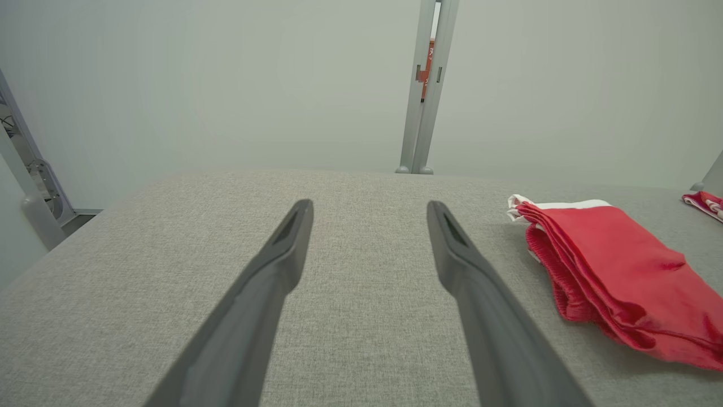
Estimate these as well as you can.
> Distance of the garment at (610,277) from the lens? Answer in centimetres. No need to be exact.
21 centimeters.
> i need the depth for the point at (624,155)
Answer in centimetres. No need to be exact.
79 centimeters.
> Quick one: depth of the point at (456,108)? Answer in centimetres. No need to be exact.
70 centimeters.
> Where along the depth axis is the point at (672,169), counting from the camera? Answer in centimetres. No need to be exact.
82 centimeters.
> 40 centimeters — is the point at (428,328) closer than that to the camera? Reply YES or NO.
YES.
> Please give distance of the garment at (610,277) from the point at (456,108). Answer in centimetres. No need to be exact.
57 centimeters.
